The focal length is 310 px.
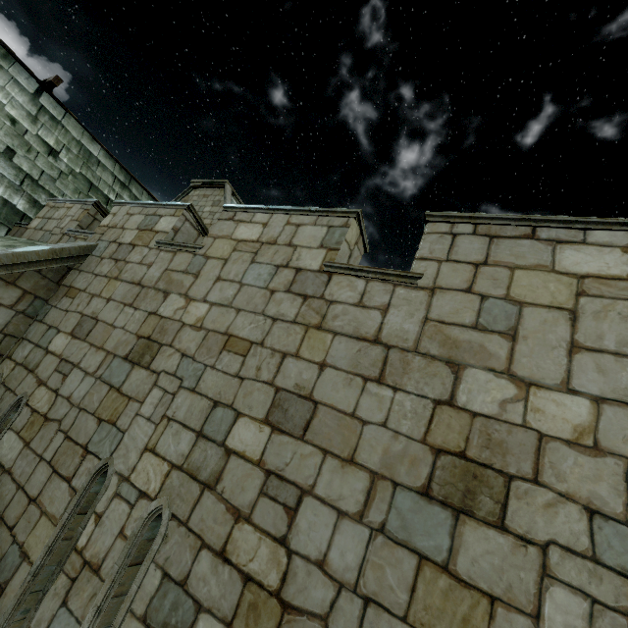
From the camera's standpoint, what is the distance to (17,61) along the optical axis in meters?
9.63

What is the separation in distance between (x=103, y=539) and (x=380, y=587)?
2.69 metres

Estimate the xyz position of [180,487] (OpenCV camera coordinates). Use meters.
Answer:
(-1.30, 1.68, 3.04)

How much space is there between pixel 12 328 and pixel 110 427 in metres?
3.33

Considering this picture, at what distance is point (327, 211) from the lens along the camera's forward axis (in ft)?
13.6

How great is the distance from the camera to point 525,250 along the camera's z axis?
2.96 meters

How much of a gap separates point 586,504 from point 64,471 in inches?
195

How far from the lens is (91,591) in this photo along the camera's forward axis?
9.38ft

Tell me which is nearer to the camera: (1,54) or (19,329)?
(19,329)

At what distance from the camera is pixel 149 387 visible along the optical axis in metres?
3.81

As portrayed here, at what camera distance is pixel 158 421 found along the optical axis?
11.5 feet

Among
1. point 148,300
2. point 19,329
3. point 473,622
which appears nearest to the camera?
point 473,622

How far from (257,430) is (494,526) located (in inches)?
79.2

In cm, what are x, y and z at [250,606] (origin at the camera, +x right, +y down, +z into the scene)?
(-48, 222, 238)

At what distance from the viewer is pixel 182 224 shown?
5500 millimetres

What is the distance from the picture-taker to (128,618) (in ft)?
8.66

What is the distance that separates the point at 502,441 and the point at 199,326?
3410 millimetres

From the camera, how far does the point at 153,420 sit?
11.6ft

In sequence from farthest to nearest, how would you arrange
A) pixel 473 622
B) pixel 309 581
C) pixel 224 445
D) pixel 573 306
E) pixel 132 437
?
pixel 132 437
pixel 224 445
pixel 573 306
pixel 309 581
pixel 473 622

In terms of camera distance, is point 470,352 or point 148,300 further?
point 148,300

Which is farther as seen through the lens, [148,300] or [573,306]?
[148,300]

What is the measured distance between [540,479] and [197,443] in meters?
2.93

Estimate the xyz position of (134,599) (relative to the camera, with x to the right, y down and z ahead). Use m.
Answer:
(-1.54, 2.45, 2.70)
